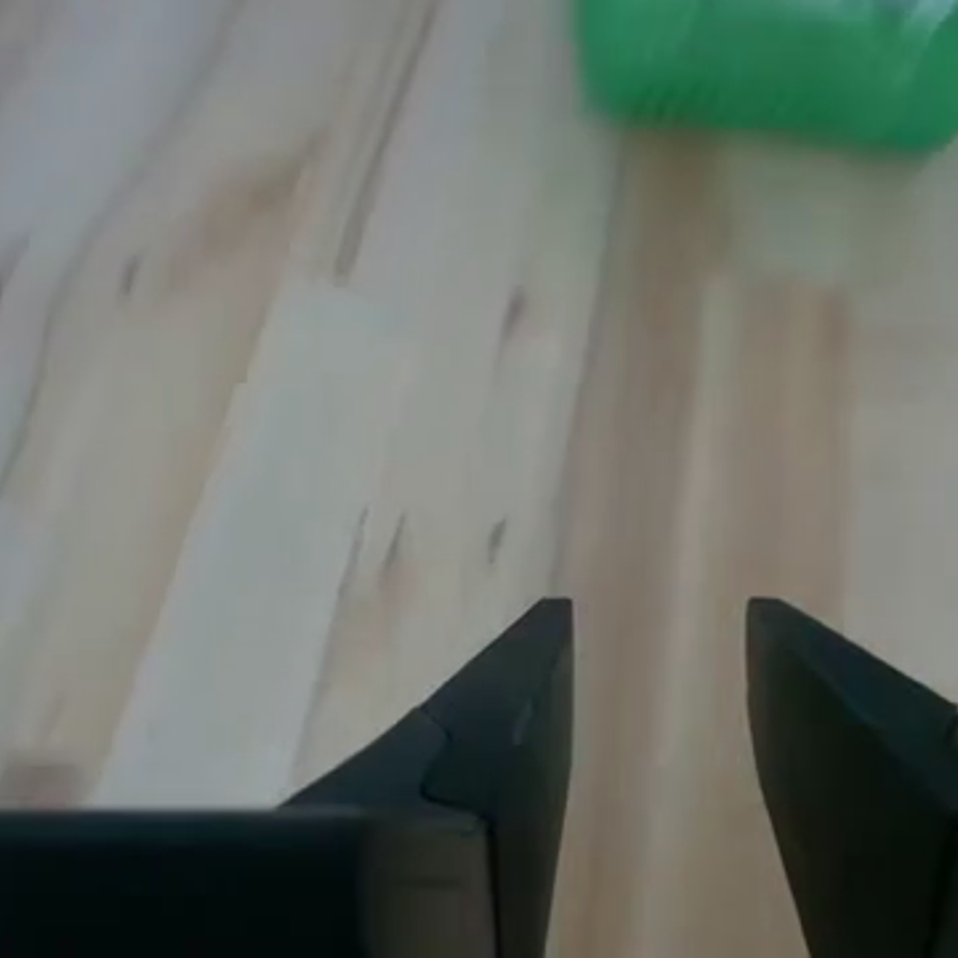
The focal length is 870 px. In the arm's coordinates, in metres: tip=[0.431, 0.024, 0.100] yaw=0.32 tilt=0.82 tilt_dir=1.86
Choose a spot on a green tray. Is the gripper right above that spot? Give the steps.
Green tray: at (844, 70)
Where the gripper would land: (621, 773)
Gap right in the image: about 0.070 m
Gap up in the image: about 0.203 m
Image right, in the arm's axes = (cos(yaw), sin(yaw)) = (cos(0.32), sin(0.32)) = (0.949, 0.315)
Image up, in the arm's axes = (-sin(yaw), cos(yaw)) = (-0.315, 0.949)
Move = gap right * image right + gap up * image up = 0.070 * (0.949, 0.315) + 0.203 * (-0.315, 0.949) = (0.002, 0.215) m
Goal = tip + move = (0.431, 0.024) + (0.002, 0.215) = (0.433, 0.239) m
Distance to move = sqrt(0.002^2 + 0.215^2) = 0.215 m
Lined up (within 0.02 m)? 0.215 >= 0.02, so no
